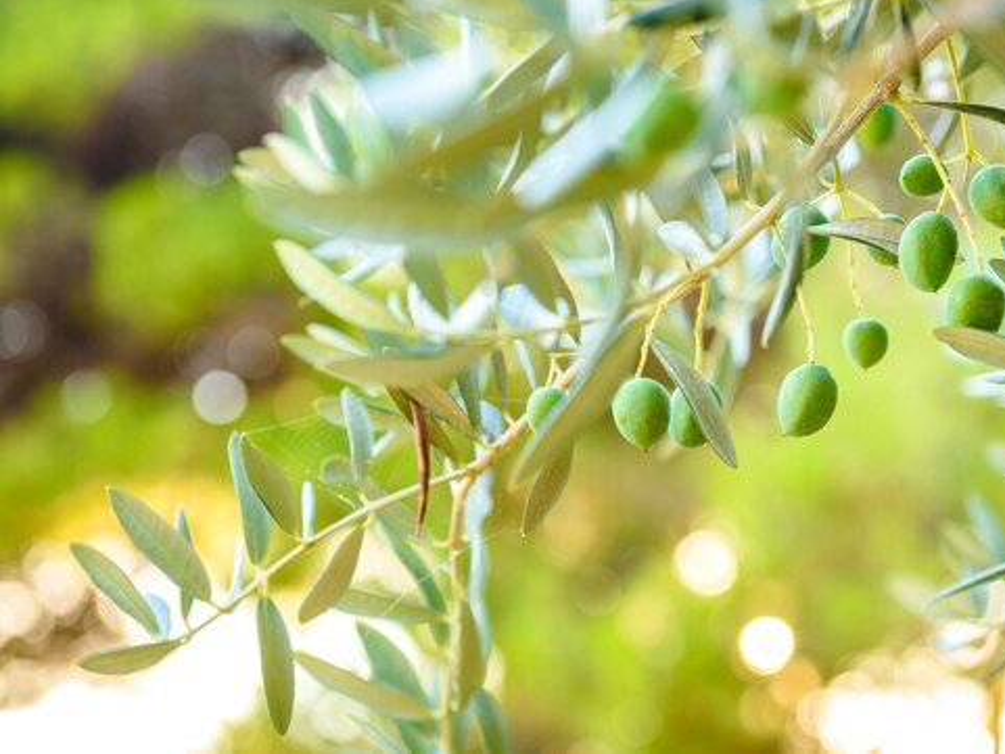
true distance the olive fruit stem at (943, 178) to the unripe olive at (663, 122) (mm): 212
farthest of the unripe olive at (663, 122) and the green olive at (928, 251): green olive
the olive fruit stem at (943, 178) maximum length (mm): 56
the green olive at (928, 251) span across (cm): 1.7
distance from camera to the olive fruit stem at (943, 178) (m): 0.637
